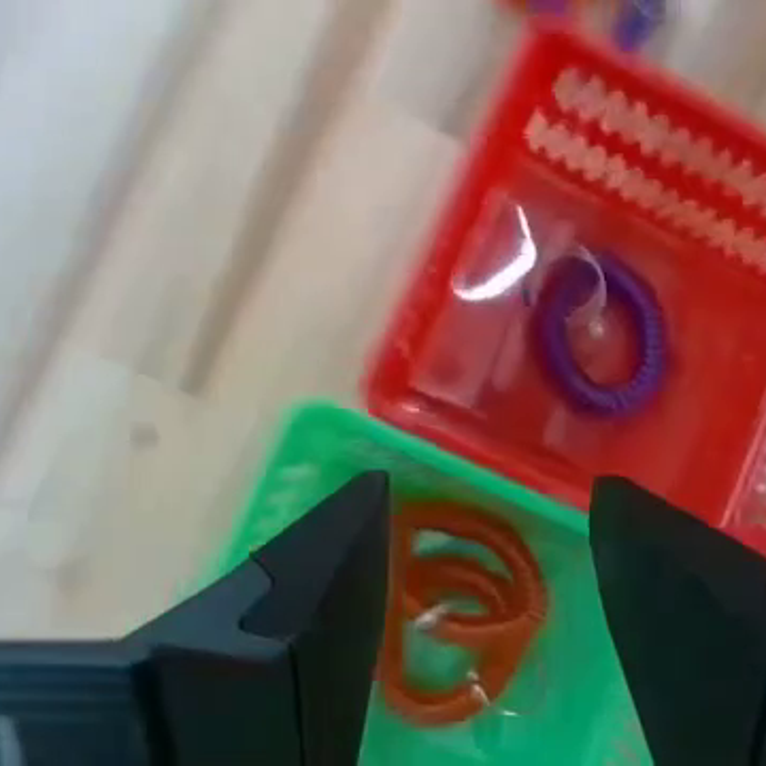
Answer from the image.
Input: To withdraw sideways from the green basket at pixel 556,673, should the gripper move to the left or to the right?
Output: left
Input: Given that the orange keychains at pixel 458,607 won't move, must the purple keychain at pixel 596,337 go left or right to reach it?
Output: left
